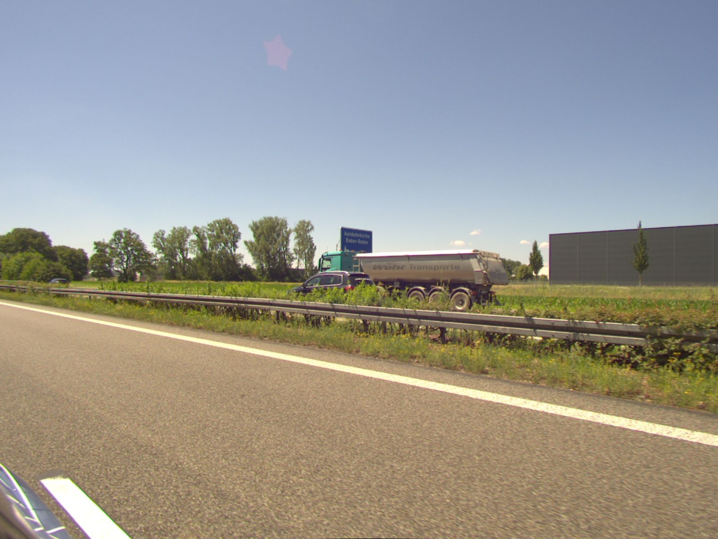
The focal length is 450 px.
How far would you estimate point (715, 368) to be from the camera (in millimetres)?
5815

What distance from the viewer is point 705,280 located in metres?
62.9

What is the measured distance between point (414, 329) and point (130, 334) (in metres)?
7.15

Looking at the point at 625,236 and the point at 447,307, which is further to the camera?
the point at 625,236

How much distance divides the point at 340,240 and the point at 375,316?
94.6 ft

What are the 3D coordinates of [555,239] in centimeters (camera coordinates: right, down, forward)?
(3474, -510, 7760)

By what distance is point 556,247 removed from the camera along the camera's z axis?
77404 millimetres

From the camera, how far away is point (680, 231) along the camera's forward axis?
214 feet

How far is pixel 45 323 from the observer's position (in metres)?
14.8

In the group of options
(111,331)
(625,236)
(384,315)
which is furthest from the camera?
(625,236)

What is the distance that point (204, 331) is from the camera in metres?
11.9

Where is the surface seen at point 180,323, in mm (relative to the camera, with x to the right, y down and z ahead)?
(-5294, 1544, 13512)

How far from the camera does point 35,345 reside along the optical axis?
9980 millimetres

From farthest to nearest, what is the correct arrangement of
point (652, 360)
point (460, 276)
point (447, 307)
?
point (460, 276) → point (447, 307) → point (652, 360)

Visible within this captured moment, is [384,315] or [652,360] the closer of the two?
[652,360]

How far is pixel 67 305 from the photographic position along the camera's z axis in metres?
21.9

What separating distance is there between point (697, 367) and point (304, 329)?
26.6 ft

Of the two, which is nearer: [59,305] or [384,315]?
[384,315]

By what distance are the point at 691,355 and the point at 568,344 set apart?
72.8 inches

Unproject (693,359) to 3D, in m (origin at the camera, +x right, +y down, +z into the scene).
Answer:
(4.47, 1.17, 5.83)

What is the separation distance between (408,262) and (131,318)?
43.8ft

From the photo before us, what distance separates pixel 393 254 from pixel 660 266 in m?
61.1

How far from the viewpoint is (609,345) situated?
278 inches
